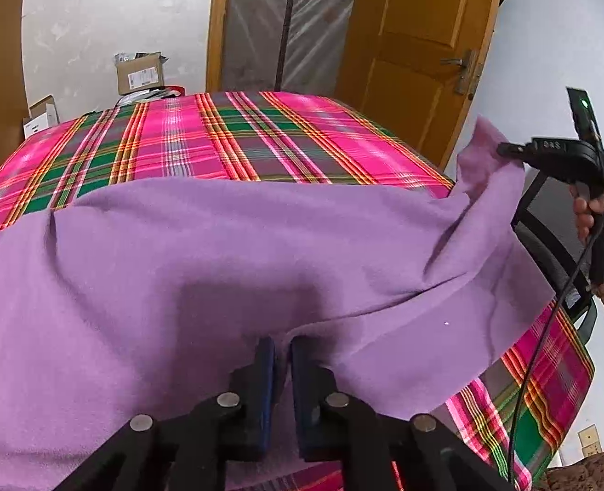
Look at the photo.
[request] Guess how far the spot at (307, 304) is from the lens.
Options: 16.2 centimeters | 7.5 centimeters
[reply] 16.2 centimeters
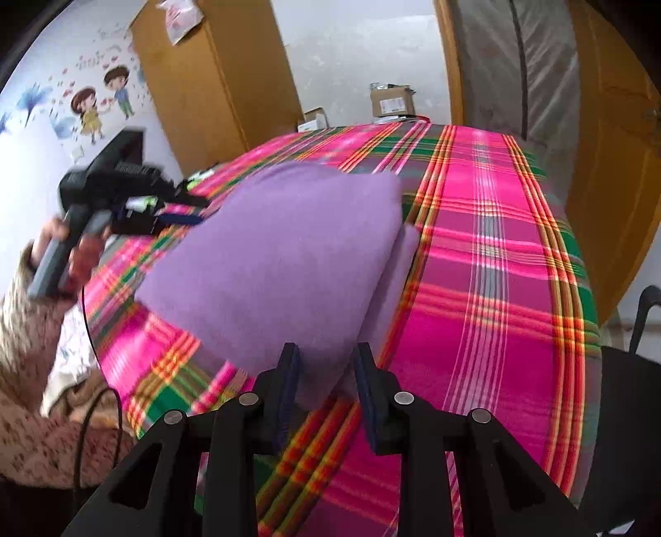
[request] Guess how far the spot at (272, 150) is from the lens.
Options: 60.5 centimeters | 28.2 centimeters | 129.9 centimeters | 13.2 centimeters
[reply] 60.5 centimeters
